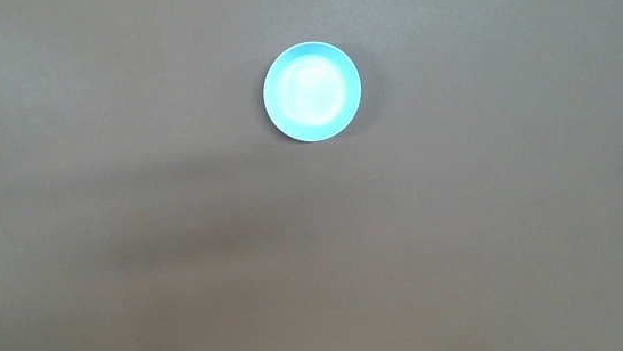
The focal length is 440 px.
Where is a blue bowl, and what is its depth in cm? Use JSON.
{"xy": [312, 88], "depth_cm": 57.4}
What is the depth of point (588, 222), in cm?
60.2
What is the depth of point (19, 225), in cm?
67.2
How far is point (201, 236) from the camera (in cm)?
65.4
